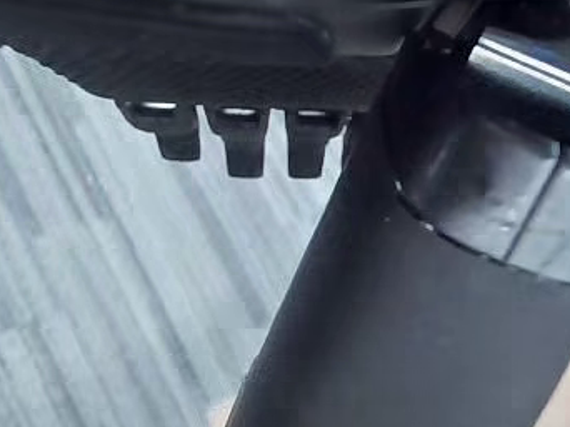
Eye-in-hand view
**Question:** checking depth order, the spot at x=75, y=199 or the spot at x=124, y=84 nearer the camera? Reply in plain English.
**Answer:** I'd say the spot at x=124, y=84.

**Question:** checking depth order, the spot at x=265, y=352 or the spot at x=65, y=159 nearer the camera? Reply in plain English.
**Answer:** I'd say the spot at x=265, y=352.

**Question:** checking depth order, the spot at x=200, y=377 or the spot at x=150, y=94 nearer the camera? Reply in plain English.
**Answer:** I'd say the spot at x=150, y=94.

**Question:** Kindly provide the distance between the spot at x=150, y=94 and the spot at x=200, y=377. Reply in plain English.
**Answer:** 61.7 centimeters or so.

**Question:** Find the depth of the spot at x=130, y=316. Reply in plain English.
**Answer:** Approximately 64.5 centimeters.

